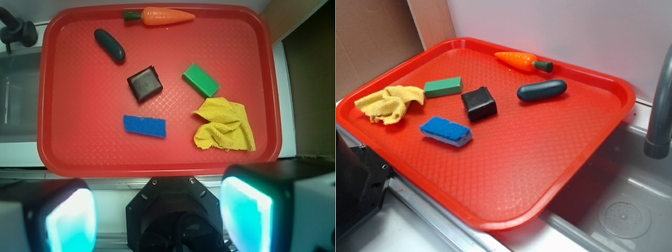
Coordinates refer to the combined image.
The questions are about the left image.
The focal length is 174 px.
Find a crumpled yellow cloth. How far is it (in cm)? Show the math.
Location: (224, 124)
Endpoints: (224, 149), (225, 98)
Size in pixels = √((225 − 224)² + (149 − 98)²) = 51 px
Actual size ≈ 8.4 cm
Distance from the camera = focal length × actual size / size in pixels = 174 × 8.4 / 51 = 28.7 cm
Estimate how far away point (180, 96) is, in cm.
29.8
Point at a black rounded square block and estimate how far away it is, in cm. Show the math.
Location: (145, 83)
Endpoints: (132, 91), (158, 77)
Size in pixels = √((158 − 132)² + (91 − 77)²) = 30 px
Actual size ≈ 4.6 cm
Distance from the camera = focal length × actual size / size in pixels = 174 × 4.6 / 30 = 26.7 cm
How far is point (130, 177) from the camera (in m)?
0.287
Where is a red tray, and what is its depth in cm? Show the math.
Location: (78, 141)
Endpoints: (39, 92), (276, 87)
Size in pixels = √((276 − 39)² + (92 − 87)²) = 237 px
Actual size ≈ 40.8 cm
Distance from the camera = focal length × actual size / size in pixels = 174 × 40.8 / 237 = 30.0 cm
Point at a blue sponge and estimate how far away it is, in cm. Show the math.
Location: (145, 126)
Endpoints: (124, 124), (165, 129)
Size in pixels = √((165 − 124)² + (129 − 124)²) = 41 px
Actual size ≈ 6.7 cm
Distance from the camera = focal length × actual size / size in pixels = 174 × 6.7 / 41 = 28.4 cm
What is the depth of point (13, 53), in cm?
29.7
